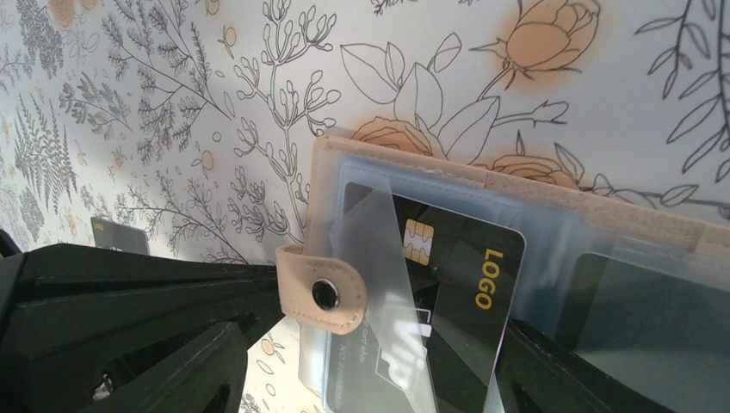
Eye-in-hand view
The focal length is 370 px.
(1) To drag the card holder seen at (584, 230) toward the middle of the image, which side of it do you hold, right or left?
Solution: left
(2) Moving sideways at a steady speed, the card holder seen at (584, 230) would exit the picture slowest by heading which way, right or left?
Solution: left
